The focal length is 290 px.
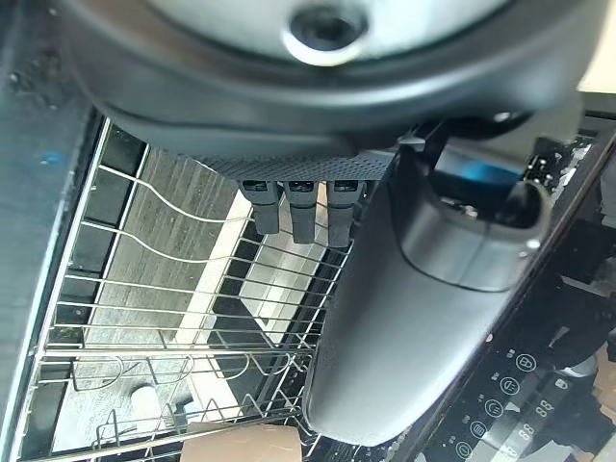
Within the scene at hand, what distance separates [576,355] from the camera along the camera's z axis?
21.3cm

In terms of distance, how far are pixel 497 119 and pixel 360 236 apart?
0.033 m

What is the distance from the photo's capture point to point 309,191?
0.151 meters

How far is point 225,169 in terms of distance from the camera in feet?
0.309

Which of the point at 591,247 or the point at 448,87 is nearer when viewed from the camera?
the point at 448,87

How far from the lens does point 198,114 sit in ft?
0.178

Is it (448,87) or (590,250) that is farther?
(590,250)

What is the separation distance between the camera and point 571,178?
23.4 cm

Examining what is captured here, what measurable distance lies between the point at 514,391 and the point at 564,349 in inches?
1.97

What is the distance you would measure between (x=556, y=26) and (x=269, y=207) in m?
0.133

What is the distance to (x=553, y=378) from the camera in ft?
0.719

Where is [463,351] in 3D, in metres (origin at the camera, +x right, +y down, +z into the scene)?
(0.031, 0.024, 0.065)

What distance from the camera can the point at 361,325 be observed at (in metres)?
0.065

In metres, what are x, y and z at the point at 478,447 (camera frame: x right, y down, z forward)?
(0.130, 0.171, 0.244)

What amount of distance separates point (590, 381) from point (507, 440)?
7.7 cm

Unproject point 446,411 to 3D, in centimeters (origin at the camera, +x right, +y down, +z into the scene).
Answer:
(11.2, 15.3, 26.5)

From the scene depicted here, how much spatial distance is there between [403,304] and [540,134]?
0.128ft

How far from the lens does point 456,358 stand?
0.066 metres

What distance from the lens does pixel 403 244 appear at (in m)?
0.056

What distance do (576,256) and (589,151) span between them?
0.084 m

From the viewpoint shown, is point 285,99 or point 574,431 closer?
point 285,99
